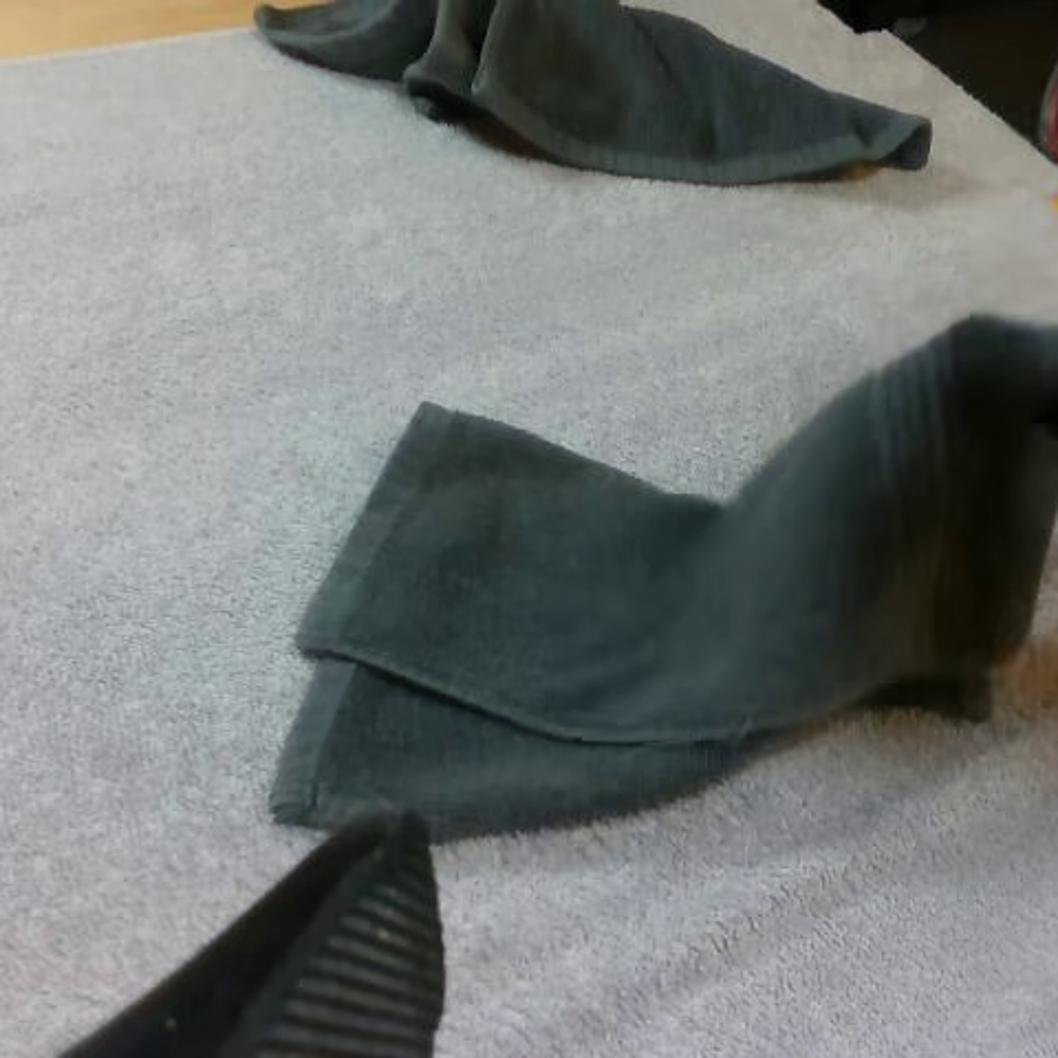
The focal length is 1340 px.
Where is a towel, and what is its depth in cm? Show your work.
Location: (646, 598)
Edges: (297, 645), (1054, 523)
Span in the image = √((1054 − 297)² + (645 − 523)²) = 767 px
True span ≈ 25.7 cm
Distance = focal length × true span ÷ span in the image = 1340 × 25.7 ÷ 767 = 44.9 cm
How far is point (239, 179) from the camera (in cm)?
58.6
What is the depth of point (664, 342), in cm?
58.8
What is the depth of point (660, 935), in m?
0.404
